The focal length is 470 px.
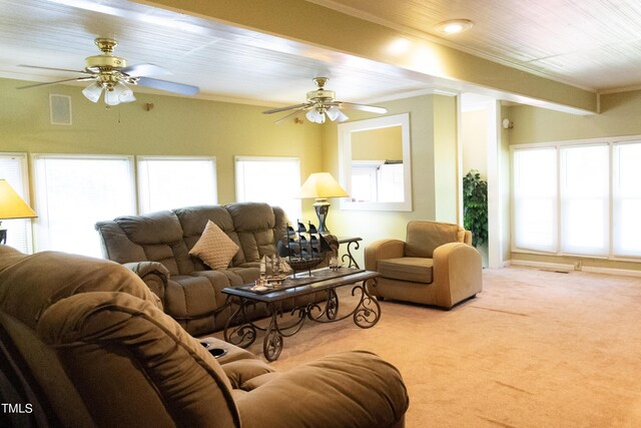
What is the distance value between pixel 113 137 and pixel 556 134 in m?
5.99

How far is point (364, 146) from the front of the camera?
8.09 metres

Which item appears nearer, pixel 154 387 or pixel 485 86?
pixel 154 387

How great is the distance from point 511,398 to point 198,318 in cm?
260

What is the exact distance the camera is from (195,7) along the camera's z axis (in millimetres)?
2387

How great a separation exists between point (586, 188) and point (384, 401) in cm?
631

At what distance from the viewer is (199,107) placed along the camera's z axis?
586cm

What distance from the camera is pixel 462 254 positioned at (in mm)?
4922

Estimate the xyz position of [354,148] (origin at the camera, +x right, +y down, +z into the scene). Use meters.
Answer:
(0.57, -1.10, 8.01)

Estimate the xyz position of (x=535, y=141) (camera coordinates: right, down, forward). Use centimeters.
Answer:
(326, -109, 718)

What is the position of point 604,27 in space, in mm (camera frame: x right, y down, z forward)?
(2214, -1452, 3691)

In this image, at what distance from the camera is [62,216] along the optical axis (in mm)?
4812

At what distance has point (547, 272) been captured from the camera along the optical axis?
6.76 metres

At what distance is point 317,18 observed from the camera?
2975 millimetres

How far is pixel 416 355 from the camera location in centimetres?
358

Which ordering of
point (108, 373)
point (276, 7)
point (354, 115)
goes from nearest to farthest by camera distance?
point (108, 373) < point (276, 7) < point (354, 115)

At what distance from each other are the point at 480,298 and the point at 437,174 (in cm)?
163

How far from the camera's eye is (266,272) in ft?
12.7

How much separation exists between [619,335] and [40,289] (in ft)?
13.9

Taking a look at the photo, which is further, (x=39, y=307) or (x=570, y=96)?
(x=570, y=96)

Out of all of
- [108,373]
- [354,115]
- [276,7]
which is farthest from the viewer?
[354,115]

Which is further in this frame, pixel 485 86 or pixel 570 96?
pixel 570 96

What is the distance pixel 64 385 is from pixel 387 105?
5.77m
